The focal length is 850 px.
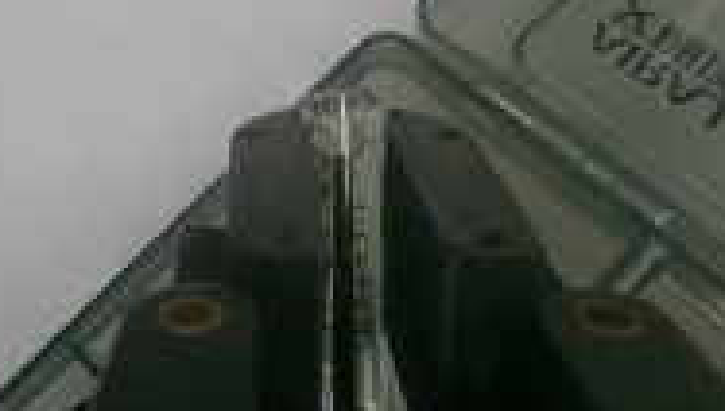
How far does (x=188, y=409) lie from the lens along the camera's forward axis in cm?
6.1

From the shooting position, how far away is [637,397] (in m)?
0.065

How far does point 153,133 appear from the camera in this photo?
166 mm

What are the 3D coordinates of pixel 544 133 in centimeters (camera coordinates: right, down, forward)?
(3.4, -1.4, 16.2)

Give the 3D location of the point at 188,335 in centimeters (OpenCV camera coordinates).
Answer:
(-1.4, 1.1, 6.9)

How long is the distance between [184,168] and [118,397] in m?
0.106

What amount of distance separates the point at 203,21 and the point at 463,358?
11.8 centimetres

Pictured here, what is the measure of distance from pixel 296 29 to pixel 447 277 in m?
0.109

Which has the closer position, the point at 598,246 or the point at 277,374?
the point at 277,374

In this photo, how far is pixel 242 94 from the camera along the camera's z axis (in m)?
0.169

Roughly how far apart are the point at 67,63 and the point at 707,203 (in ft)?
0.419

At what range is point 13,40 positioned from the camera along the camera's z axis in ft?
0.568

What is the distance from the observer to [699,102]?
166mm

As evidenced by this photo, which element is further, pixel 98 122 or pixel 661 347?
pixel 98 122

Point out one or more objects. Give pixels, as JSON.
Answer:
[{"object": "thin clear glass tube", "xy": [346, 277]}]

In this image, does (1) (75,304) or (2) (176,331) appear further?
(1) (75,304)

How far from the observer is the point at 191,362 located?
0.216ft

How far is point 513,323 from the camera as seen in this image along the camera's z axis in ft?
0.252
